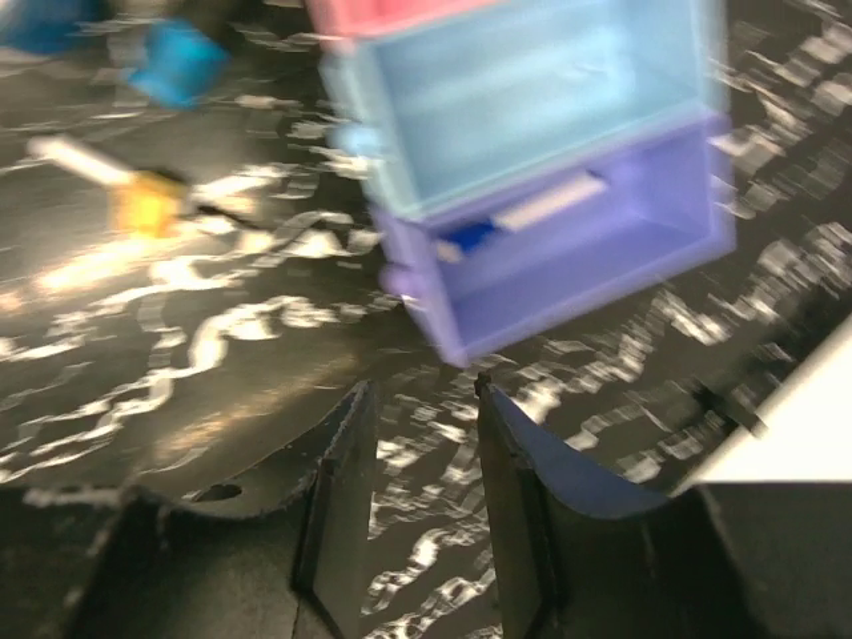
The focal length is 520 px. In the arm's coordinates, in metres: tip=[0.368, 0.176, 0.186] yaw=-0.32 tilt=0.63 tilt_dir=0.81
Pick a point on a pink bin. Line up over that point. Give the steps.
Pink bin: at (365, 23)
Where the gripper would land: (342, 273)
Gap right in the image: about 0.005 m
Gap up in the image: about 0.114 m
Image right, in the arm's axes = (cos(yaw), sin(yaw)) = (cos(-0.32), sin(-0.32)) = (0.949, -0.315)
Image up, in the arm's axes = (-sin(yaw), cos(yaw)) = (0.315, 0.949)
Move = gap right * image right + gap up * image up = 0.005 * (0.949, -0.315) + 0.114 * (0.315, 0.949) = (0.041, 0.107) m
New position = tip + move = (0.368, 0.176) + (0.041, 0.107) = (0.409, 0.283) m
Length of the move = sqrt(0.041^2 + 0.107^2) = 0.115 m
Lined up before moving (within 0.02 m)? 0.115 >= 0.02, so no
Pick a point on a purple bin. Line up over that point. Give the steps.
Purple bin: at (652, 220)
Where the gripper would land: (342, 273)
Gap right in the image: about 0.196 m
Gap up in the image: about 0.025 m
Image right, in the arm's axes = (cos(yaw), sin(yaw)) = (cos(-0.32), sin(-0.32)) = (0.949, -0.315)
Image up, in the arm's axes = (-sin(yaw), cos(yaw)) = (0.315, 0.949)
Move = gap right * image right + gap up * image up = 0.196 * (0.949, -0.315) + 0.025 * (0.315, 0.949) = (0.194, -0.038) m
New position = tip + move = (0.368, 0.176) + (0.194, -0.038) = (0.562, 0.138) m
Length of the move = sqrt(0.194^2 + (-0.038)^2) = 0.198 m
Lined up before moving (within 0.02 m)? 0.198 >= 0.02, so no
